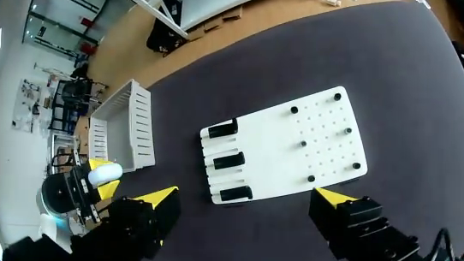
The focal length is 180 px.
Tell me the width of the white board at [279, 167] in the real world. 16 centimeters
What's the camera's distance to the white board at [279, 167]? 31 centimeters
